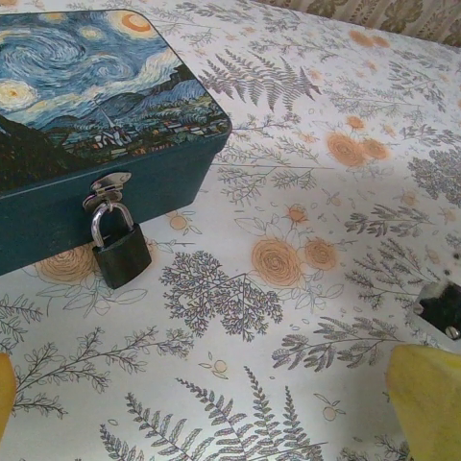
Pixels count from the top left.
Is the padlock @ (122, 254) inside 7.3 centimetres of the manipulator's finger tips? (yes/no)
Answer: No.
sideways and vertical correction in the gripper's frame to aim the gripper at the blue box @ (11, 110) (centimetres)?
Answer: Left: 9.3 centimetres; up: 4.5 centimetres.
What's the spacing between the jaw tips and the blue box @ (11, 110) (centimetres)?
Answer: 16.1 centimetres.
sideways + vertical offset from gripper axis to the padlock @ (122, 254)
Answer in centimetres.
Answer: Left: 4.3 centimetres; down: 3.6 centimetres.
